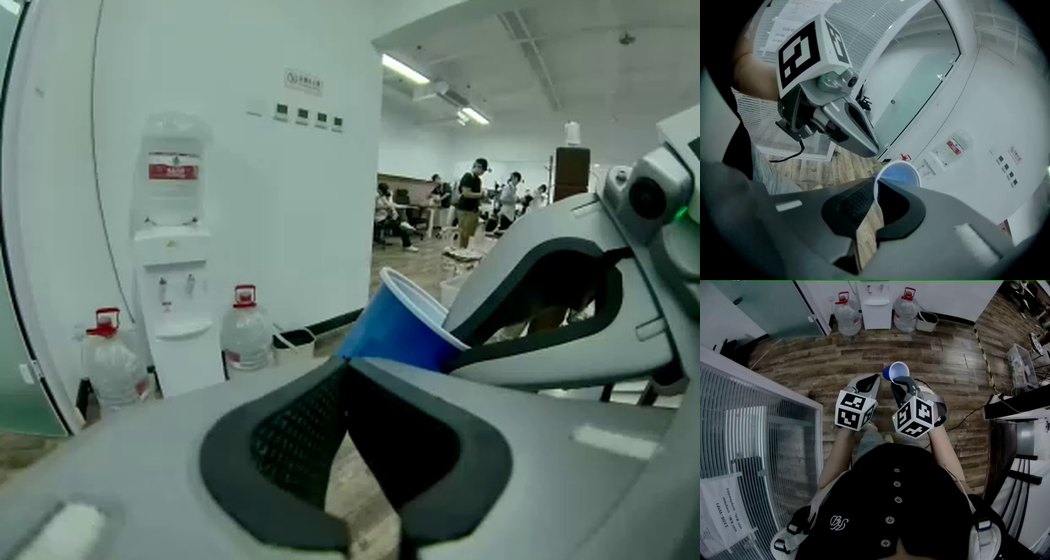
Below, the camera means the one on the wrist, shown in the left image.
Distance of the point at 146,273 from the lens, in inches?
It's roughly 32 inches from the lens.
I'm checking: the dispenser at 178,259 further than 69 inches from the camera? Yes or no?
No.
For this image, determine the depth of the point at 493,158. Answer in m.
Estimated at 5.08 metres.
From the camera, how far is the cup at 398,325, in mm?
Close to 123 millimetres.
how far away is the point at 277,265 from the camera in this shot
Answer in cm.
Depth: 148 centimetres.
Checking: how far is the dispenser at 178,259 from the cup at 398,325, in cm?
It's about 101 centimetres.
